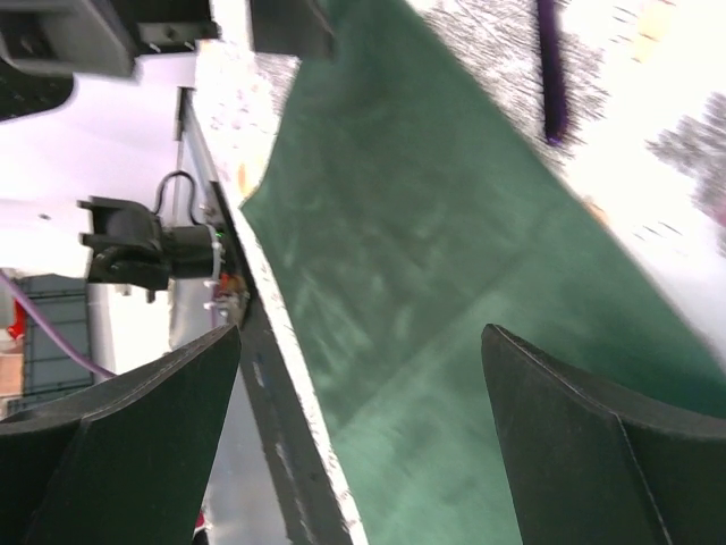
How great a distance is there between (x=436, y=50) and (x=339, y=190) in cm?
10.9

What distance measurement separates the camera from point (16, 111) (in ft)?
0.975

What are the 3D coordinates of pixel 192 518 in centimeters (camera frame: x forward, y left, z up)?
(11.1, 4.3, -6.1)

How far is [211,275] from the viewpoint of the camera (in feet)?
1.691

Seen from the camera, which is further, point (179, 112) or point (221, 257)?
point (179, 112)

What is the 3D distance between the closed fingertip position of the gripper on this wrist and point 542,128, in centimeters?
9.9

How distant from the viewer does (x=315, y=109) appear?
1.019ft

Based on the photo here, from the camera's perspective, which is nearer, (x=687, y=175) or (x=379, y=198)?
(x=687, y=175)

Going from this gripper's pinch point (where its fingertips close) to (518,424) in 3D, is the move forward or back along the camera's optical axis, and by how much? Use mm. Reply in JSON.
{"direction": "back", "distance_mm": 34}

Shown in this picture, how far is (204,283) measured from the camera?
0.651 m

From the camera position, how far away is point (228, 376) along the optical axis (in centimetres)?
13.8

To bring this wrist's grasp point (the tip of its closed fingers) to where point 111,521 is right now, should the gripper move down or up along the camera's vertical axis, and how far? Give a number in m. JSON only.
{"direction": "down", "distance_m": 0.023}

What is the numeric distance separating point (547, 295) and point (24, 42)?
23.8 centimetres

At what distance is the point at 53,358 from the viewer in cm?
226.2

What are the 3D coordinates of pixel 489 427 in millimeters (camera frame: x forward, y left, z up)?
(192, -54, -65)

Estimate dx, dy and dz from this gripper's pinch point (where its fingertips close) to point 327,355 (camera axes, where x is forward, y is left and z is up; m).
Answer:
(0.168, 0.024, -0.037)

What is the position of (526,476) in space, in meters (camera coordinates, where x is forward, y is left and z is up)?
(0.110, -0.041, -0.049)

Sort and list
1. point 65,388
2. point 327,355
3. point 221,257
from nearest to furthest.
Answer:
point 327,355 → point 221,257 → point 65,388

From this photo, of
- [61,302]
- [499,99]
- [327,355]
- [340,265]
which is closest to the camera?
[499,99]

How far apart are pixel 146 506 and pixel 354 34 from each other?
0.261m

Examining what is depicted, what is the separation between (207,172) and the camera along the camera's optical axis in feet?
1.962

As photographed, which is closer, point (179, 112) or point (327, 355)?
point (327, 355)

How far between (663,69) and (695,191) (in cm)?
3.7

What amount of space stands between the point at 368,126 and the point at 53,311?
2765 millimetres

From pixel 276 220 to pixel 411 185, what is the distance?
18.9 centimetres

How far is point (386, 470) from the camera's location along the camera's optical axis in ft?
0.855

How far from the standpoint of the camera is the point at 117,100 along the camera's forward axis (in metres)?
0.656
